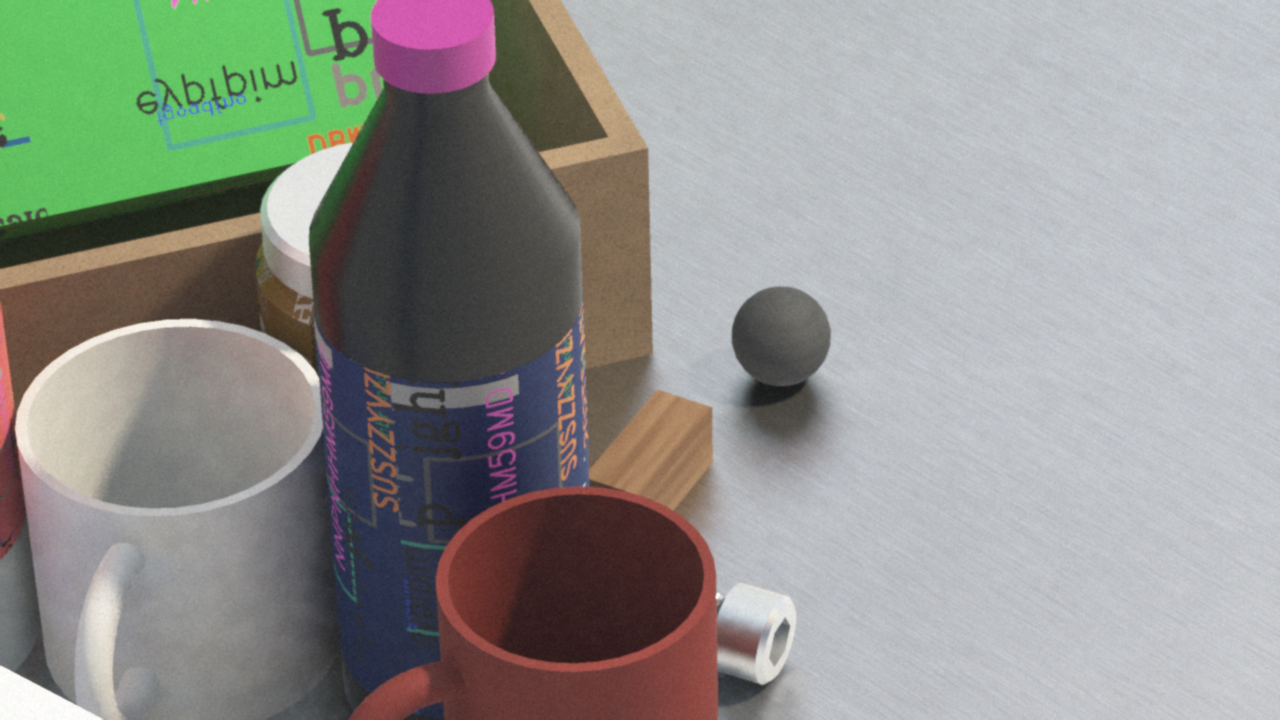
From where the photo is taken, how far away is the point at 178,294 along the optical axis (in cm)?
131.7

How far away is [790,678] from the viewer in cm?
127.6

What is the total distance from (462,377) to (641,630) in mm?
92

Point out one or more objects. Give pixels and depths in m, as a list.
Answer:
- mug (187, 573): 1.227 m
- bottle (438, 330): 1.162 m

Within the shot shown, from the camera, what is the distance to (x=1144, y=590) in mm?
1301

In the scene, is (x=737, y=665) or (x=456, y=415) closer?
(x=456, y=415)

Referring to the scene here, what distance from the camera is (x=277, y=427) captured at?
4.221 ft

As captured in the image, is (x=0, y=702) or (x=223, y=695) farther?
(x=223, y=695)

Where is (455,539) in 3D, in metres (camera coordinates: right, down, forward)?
(-0.046, 0.045, 1.181)

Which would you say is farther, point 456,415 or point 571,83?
point 571,83

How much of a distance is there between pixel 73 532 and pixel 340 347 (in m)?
0.10

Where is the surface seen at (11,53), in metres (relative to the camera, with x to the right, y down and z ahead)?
(-0.182, -0.089, 1.361)

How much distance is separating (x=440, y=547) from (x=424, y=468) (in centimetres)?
2.6

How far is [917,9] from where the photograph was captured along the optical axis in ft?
5.00

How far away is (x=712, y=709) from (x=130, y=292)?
9.07 inches

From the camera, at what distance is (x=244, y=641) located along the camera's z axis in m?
1.25

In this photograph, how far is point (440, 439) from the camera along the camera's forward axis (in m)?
1.18

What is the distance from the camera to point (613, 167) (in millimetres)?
1341
